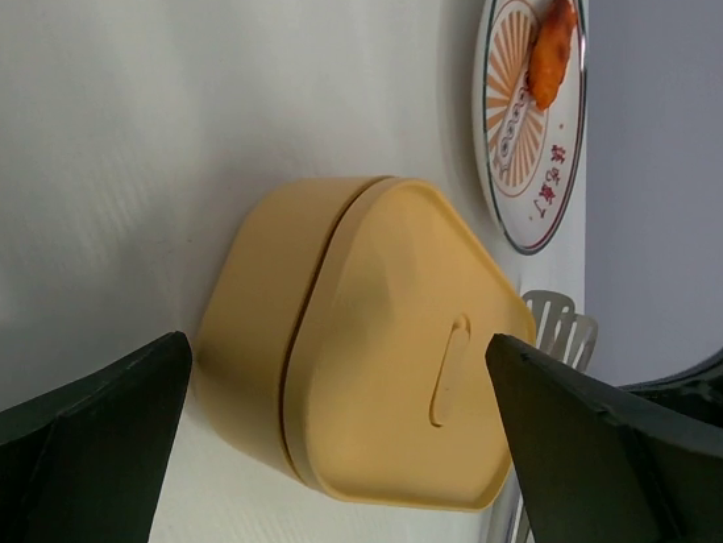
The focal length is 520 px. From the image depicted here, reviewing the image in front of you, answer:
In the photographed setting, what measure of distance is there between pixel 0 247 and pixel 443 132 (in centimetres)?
21.5

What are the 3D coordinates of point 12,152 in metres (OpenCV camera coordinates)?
(-0.078, -0.027, 0.113)

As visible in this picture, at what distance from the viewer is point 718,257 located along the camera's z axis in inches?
22.63

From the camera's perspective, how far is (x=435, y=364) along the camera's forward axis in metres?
0.190

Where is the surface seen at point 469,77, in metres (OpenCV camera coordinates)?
(0.061, -0.109, 0.291)

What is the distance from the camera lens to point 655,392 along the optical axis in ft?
0.861

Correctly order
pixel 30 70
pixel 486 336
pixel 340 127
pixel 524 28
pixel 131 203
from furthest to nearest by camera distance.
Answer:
pixel 524 28 > pixel 486 336 > pixel 340 127 > pixel 131 203 > pixel 30 70

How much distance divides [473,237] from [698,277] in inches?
20.72

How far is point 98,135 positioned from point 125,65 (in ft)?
0.066

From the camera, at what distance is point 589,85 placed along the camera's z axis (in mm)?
562

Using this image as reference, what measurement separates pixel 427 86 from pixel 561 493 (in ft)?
0.670

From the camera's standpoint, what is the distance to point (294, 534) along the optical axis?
210 millimetres

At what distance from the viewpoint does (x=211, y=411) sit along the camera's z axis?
0.501 ft

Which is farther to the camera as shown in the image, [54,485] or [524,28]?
[524,28]

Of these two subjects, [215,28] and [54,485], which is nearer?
[54,485]

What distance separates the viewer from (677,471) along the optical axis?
68 millimetres

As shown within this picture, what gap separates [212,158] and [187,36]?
35 mm

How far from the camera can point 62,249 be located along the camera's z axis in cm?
12.4

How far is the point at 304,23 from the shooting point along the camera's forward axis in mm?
183

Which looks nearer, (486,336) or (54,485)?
(54,485)

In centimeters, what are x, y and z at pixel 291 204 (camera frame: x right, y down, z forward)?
(-2.1, -2.0, 15.7)

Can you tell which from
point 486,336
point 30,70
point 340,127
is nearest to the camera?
point 30,70

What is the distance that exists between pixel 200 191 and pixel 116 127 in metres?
0.031
